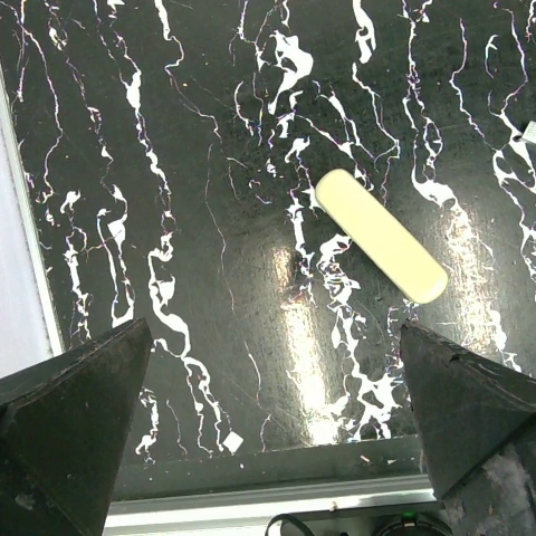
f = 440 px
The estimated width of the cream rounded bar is 27 millimetres.
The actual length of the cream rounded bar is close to 104 millimetres.
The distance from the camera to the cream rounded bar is 277 millimetres.
